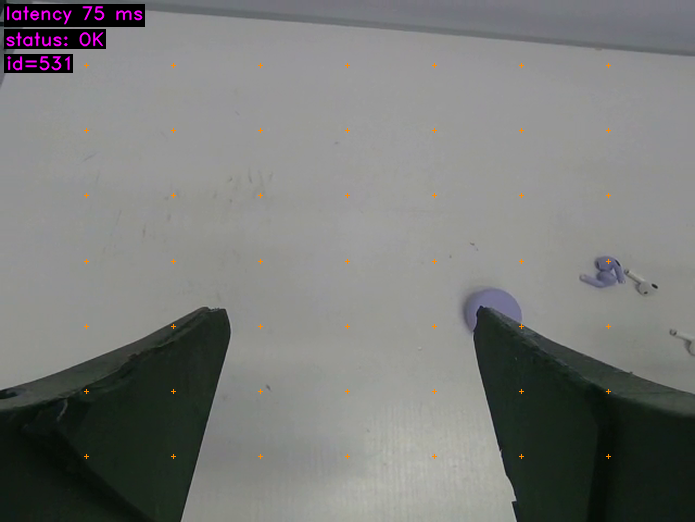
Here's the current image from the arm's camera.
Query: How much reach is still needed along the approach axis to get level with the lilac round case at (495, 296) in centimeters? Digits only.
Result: 14.6
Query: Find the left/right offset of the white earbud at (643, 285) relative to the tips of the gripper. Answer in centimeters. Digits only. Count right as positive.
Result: +29.2
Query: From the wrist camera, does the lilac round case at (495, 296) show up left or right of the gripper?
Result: right
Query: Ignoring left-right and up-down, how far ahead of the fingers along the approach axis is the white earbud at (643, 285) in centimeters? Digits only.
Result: 17.5
